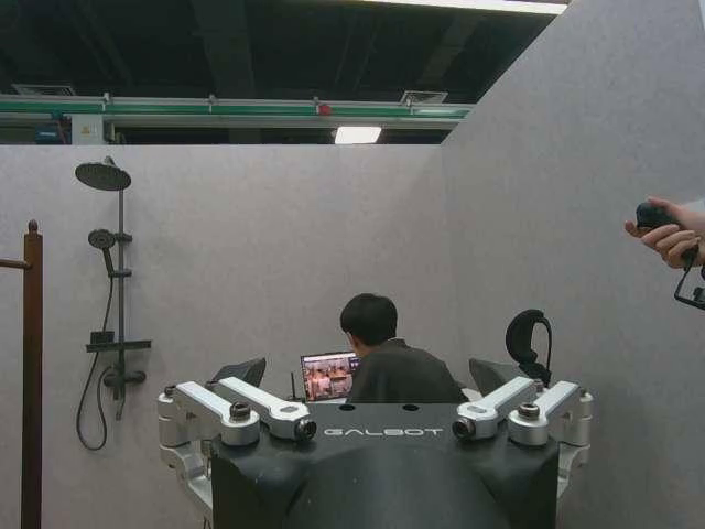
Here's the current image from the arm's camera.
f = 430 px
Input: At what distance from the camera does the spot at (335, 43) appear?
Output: roughly 176.0 in
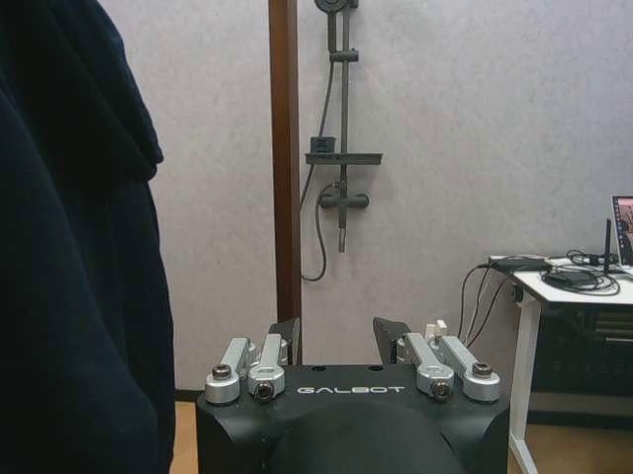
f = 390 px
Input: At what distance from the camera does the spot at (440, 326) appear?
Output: roughly 62.7 in
